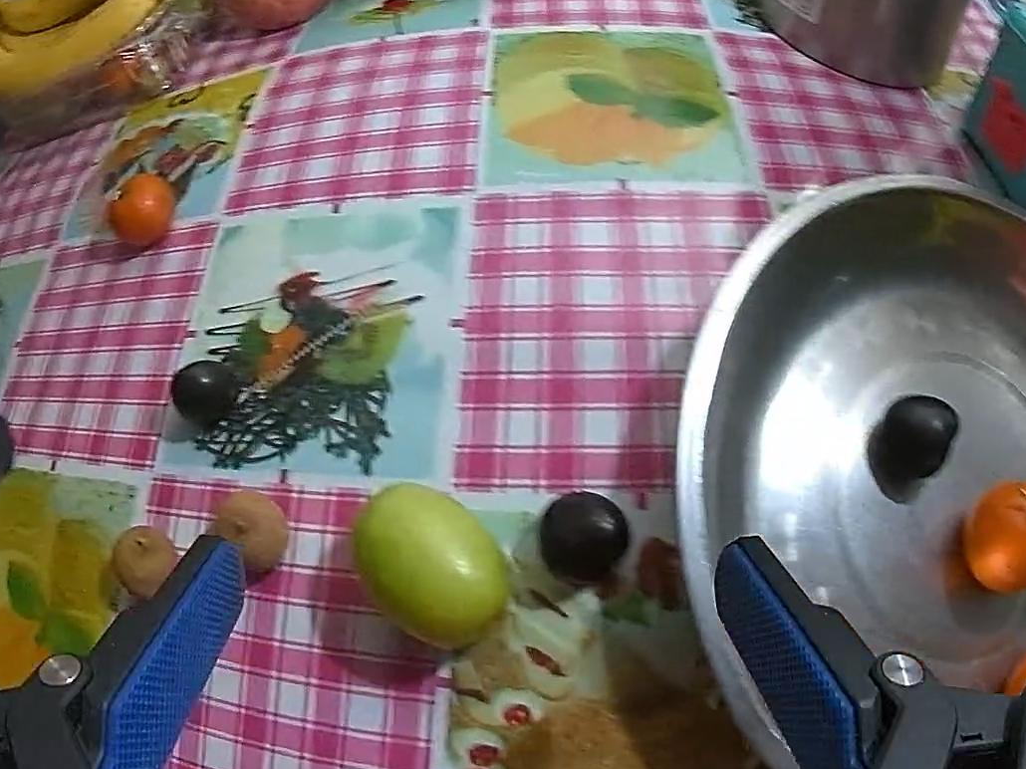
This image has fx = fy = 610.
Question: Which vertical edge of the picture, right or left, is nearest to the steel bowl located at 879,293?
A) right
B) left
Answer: A

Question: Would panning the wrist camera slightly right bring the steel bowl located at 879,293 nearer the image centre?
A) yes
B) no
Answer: A

